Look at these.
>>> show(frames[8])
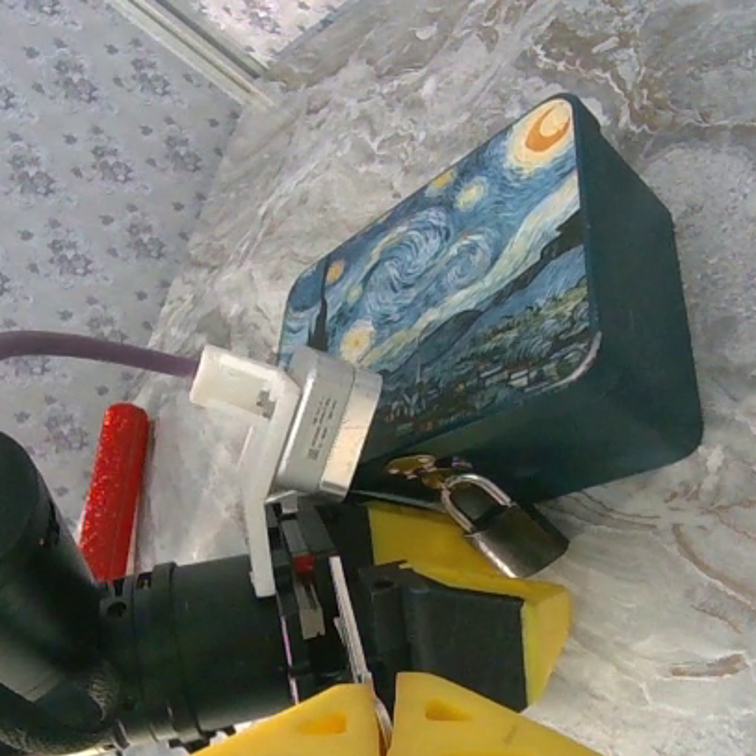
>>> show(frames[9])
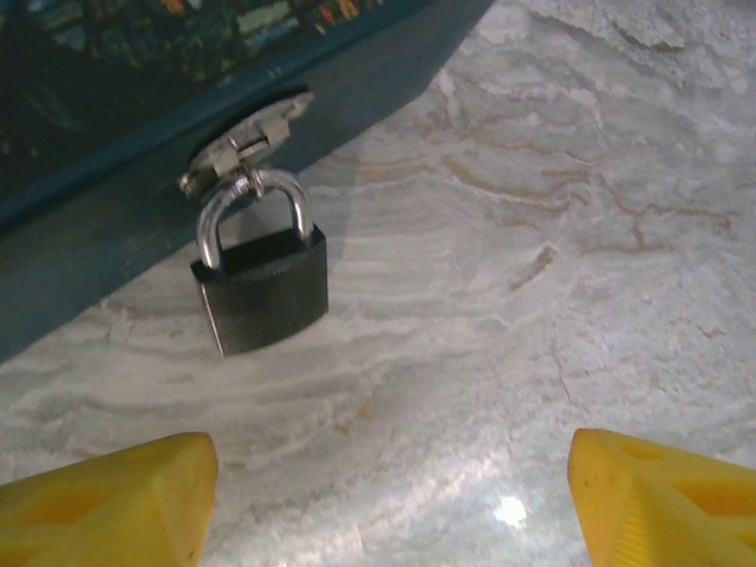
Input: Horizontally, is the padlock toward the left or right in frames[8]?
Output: right
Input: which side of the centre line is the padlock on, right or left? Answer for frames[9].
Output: left
